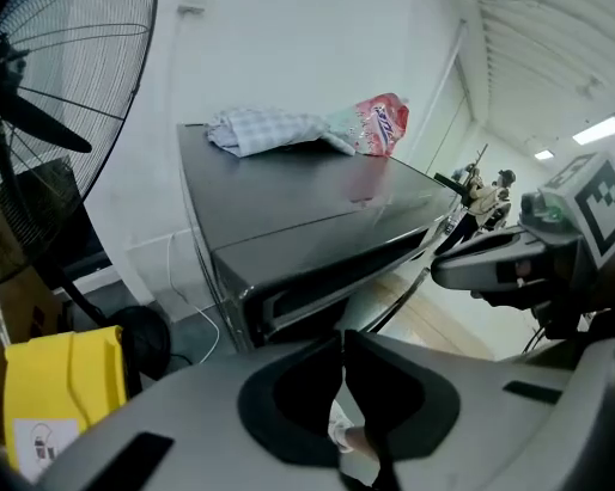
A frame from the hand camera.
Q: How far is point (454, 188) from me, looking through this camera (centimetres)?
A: 155.0
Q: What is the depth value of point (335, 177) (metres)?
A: 0.215
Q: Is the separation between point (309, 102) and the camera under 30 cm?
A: no
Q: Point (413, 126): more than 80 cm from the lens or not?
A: yes
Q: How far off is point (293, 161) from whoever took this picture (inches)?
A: 9.3
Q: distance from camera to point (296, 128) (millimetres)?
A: 239
